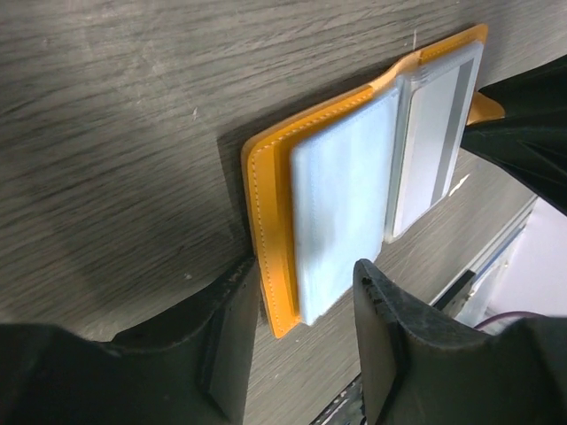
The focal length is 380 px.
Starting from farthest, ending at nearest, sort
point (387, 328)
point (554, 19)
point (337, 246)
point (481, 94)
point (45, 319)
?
1. point (554, 19)
2. point (481, 94)
3. point (337, 246)
4. point (45, 319)
5. point (387, 328)

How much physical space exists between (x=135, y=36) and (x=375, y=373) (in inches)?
3.66

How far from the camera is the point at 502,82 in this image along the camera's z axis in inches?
8.12

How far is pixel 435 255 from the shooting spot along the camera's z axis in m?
0.321

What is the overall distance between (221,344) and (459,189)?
10.01 inches

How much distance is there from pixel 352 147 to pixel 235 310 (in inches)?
3.03

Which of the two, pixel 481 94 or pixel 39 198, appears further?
pixel 481 94

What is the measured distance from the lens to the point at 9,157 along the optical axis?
8.1cm

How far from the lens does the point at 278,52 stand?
0.374ft

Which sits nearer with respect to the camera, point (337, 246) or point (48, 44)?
point (48, 44)

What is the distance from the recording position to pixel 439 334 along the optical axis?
6.8 cm

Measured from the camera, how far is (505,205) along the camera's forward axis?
0.426 meters

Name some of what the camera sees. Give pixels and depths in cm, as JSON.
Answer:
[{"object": "wallet", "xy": [267, 204], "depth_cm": 13.0}]

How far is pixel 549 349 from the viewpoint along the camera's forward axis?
0.031 meters

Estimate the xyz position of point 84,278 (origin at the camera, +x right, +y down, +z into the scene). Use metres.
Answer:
(-0.053, 0.018, 0.106)

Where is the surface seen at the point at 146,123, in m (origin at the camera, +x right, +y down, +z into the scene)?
(-0.034, -0.022, 0.098)

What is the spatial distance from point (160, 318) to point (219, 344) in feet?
0.052

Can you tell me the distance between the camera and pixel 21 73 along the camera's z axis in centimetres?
7.7
